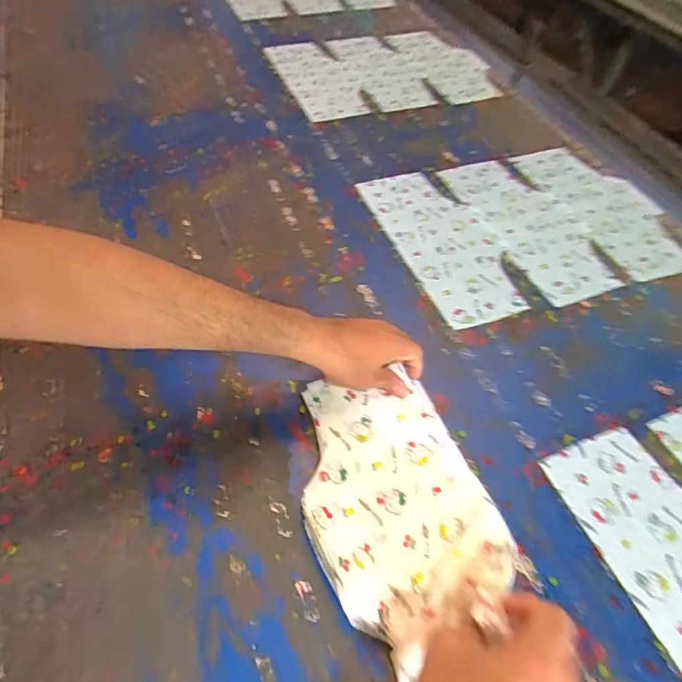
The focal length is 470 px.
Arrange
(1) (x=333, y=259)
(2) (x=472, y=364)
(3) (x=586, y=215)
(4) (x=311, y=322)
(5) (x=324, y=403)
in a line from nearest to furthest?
(4) (x=311, y=322), (5) (x=324, y=403), (2) (x=472, y=364), (1) (x=333, y=259), (3) (x=586, y=215)

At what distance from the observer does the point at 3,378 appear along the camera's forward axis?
0.521 meters

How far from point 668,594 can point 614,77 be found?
158.8cm

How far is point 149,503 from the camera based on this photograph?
44.6 cm

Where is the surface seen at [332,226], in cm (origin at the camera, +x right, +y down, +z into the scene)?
(-1.4, -17.6, 71.9)

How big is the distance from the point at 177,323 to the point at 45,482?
0.236 metres

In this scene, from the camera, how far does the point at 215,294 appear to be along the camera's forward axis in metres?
0.399

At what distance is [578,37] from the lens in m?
1.592

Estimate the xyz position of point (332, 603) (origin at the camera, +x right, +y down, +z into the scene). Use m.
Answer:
(-0.008, 0.233, 0.412)

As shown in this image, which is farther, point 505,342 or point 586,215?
point 586,215

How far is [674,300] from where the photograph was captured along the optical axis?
65.4cm

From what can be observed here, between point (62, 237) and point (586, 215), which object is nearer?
point (62, 237)

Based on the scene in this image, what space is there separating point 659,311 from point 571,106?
0.629 m

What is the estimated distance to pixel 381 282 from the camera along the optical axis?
64.9 cm

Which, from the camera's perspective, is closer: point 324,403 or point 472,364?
point 324,403

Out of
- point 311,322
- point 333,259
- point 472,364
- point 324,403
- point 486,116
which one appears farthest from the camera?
point 486,116

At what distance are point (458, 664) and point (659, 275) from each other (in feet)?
2.087

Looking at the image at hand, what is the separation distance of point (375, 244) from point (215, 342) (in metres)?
0.355

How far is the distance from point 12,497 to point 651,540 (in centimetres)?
62.3

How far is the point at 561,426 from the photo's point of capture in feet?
1.744

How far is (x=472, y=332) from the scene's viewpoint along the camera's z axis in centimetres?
60.8

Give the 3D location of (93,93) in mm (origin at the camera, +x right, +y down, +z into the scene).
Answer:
(-472, -471, 883)

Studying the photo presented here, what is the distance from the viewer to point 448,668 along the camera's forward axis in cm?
27.1
